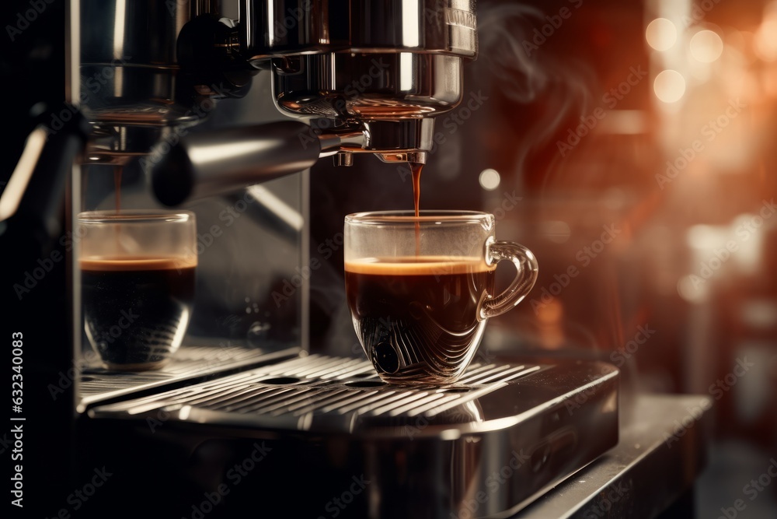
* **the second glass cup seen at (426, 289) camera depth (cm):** 62.6
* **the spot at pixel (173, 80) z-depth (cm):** 64.1
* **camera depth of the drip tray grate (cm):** 61.5
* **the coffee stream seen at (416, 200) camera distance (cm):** 64.8
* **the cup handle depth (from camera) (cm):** 64.3
